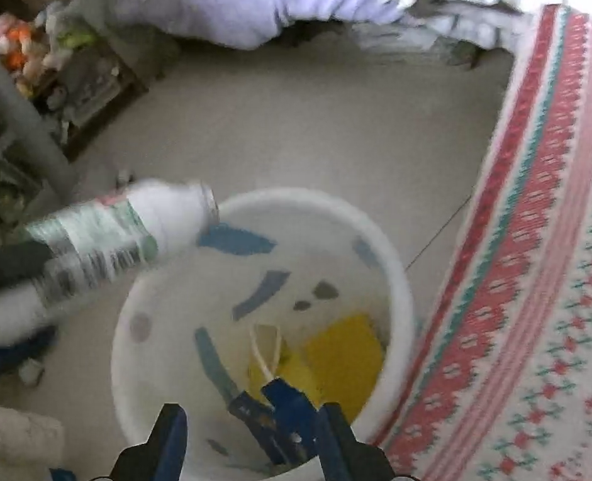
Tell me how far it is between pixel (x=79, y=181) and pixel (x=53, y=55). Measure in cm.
67.1cm.
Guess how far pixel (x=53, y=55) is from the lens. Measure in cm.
111.3cm.
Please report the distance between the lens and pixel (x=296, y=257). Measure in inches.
10.5in.
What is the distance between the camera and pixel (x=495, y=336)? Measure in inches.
5.5in.
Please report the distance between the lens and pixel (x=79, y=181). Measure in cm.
89.6cm.
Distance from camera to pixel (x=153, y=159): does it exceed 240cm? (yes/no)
No.
